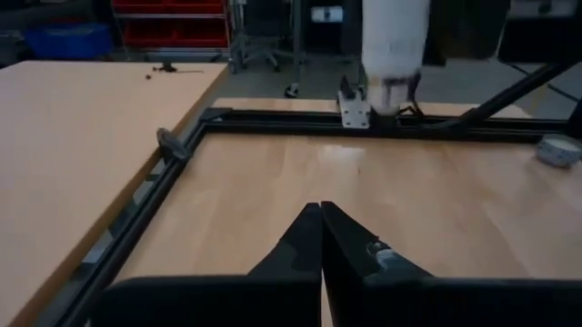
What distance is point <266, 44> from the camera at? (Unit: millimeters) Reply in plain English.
The depth is 3534 mm.

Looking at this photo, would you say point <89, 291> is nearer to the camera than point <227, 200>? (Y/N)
Y.

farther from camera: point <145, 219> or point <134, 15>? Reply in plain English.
Looks like point <134, 15>.

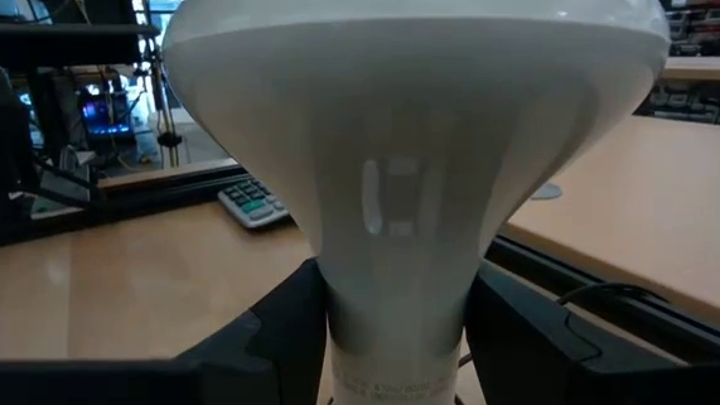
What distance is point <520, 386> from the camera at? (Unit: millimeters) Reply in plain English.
The depth is 74 mm.

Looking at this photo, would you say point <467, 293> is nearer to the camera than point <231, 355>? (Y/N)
N.

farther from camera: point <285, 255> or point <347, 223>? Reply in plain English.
Looks like point <285, 255>.

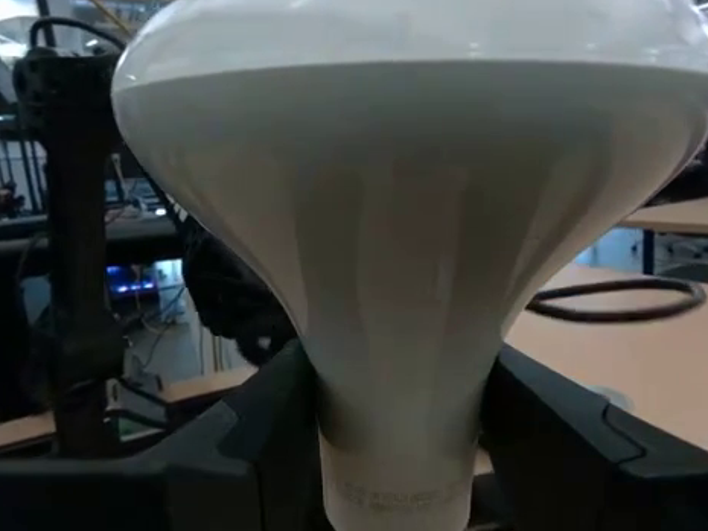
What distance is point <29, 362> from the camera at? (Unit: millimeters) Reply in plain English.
The depth is 486 mm.

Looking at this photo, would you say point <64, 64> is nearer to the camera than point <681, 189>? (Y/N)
Y.

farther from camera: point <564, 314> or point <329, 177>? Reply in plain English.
Looks like point <564, 314>.

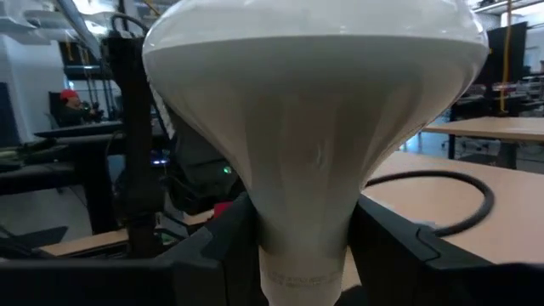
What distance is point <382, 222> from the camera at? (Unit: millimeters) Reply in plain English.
The depth is 77 mm.

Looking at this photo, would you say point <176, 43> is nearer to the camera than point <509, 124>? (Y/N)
Y.

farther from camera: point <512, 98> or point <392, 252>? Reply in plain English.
Looks like point <512, 98>.

